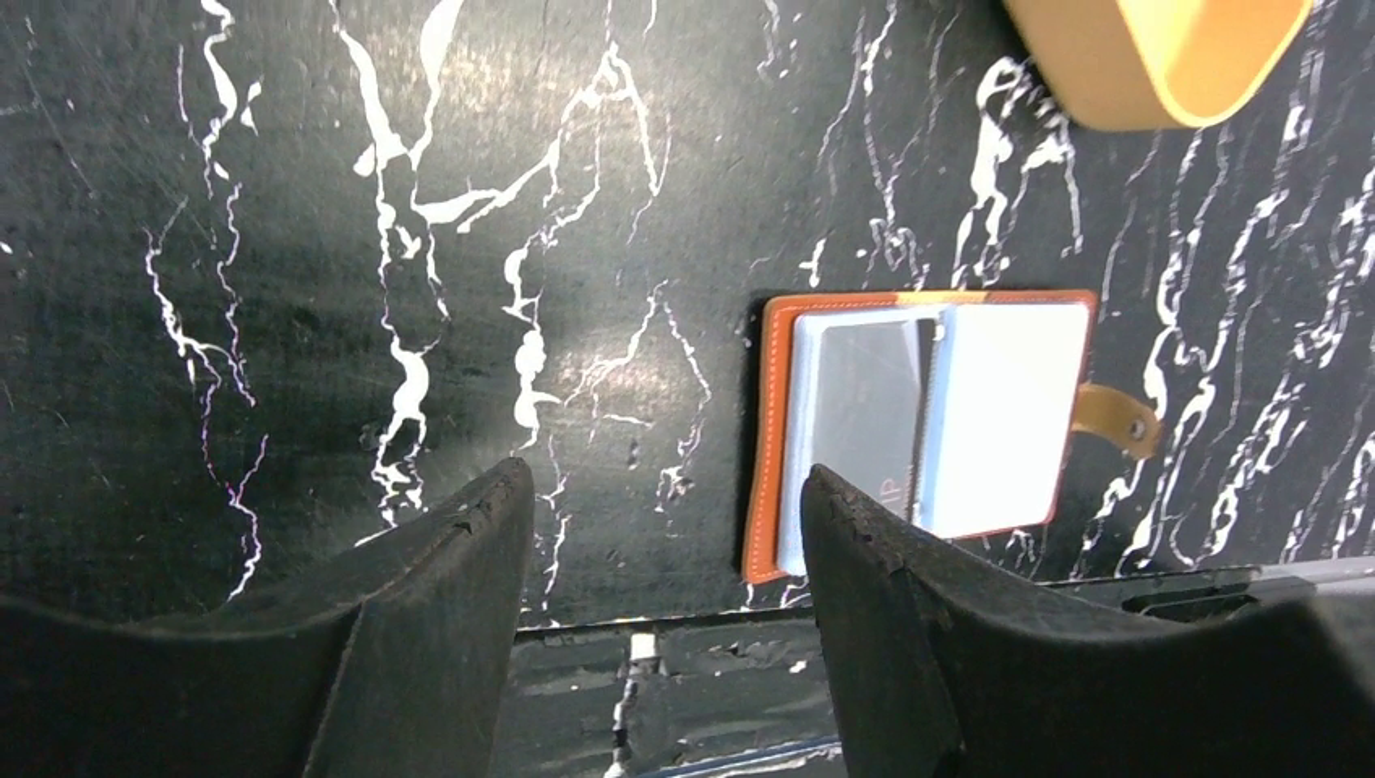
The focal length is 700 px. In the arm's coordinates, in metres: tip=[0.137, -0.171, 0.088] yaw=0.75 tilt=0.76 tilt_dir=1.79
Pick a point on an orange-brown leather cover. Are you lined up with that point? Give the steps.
Orange-brown leather cover: at (790, 307)
Spot straight below the gripper: (561, 402)
Gap right in the image ≈ 0.075 m
Gap up in the image ≈ 0.027 m
Image right, in the arm's axes = (cos(yaw), sin(yaw)) = (cos(0.75), sin(0.75)) = (0.732, 0.682)
Image up, in the arm's axes = (-sin(yaw), cos(yaw)) = (-0.682, 0.732)
Move = gap right * image right + gap up * image up = 0.075 * (0.732, 0.682) + 0.027 * (-0.682, 0.732) = (0.036, 0.071) m
New position = tip + move = (0.137, -0.171) + (0.036, 0.071) = (0.173, -0.100) m
Distance to move = sqrt(0.036^2 + 0.071^2) = 0.080 m
Lined up (within 0.02 m)? 0.080 >= 0.02, so no
